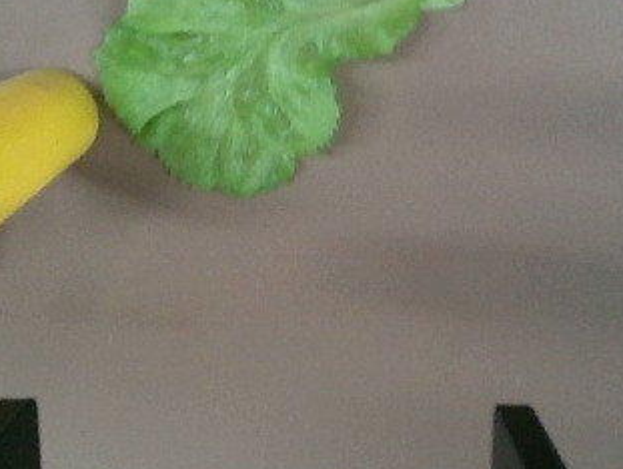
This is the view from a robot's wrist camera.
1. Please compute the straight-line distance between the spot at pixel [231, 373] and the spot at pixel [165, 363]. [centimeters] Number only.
3.6
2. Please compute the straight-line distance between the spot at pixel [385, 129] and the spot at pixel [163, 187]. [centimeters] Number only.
11.5
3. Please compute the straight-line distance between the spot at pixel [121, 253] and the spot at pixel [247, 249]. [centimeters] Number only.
6.5
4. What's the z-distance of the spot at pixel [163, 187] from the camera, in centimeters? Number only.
39.1
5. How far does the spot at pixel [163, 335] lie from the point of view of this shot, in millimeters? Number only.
420
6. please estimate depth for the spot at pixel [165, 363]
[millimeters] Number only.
426
